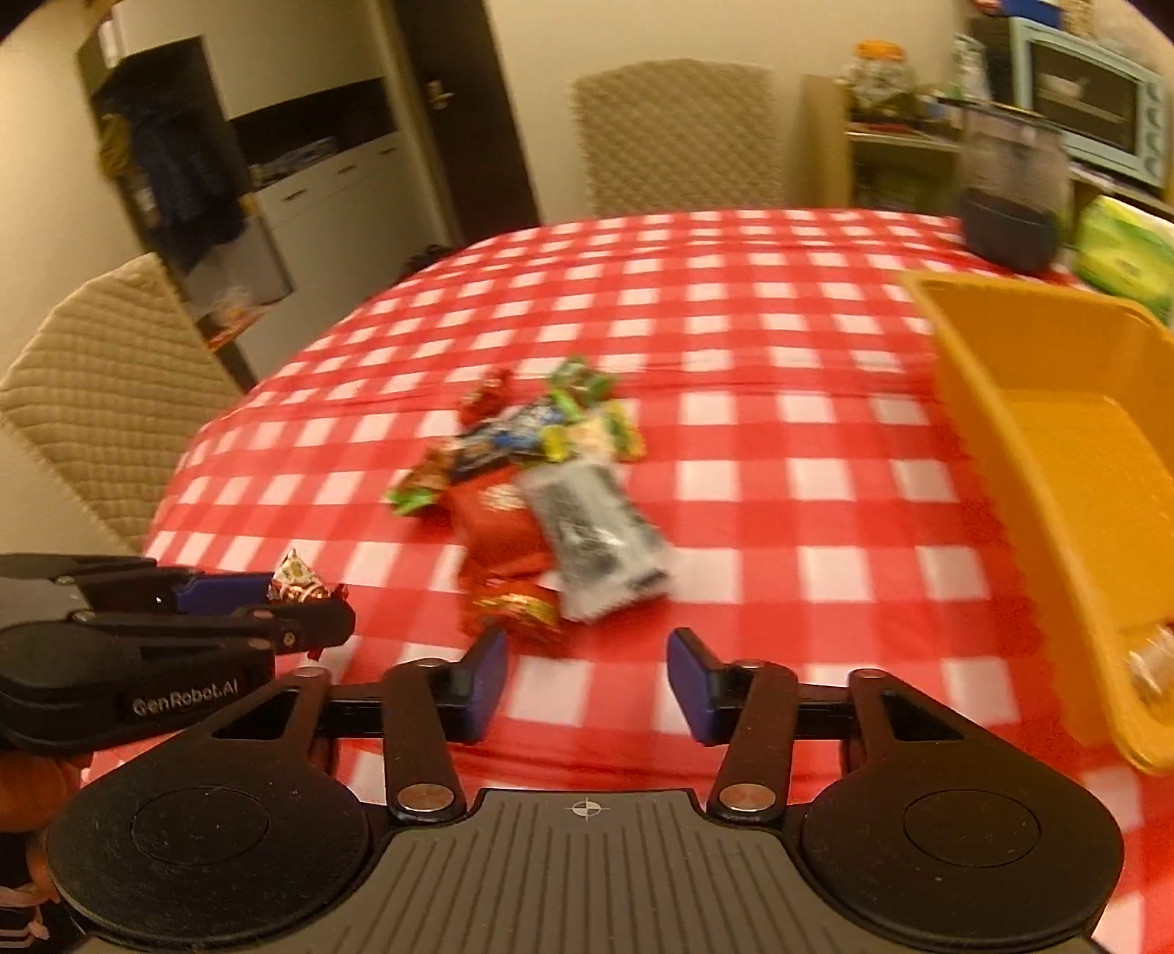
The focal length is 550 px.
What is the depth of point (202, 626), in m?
0.126
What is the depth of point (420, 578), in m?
0.248
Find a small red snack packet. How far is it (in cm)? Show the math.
Pixel: (486, 402)
Edge pixels: (462, 427), (512, 373)
Size in the image = √((512 - 462)² + (427 - 373)²) = 74 px
True size ≈ 4.6 cm
Depth = focal length · true size / size in the image = 550 · 4.6 / 74 = 34.2 cm
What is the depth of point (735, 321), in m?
0.359
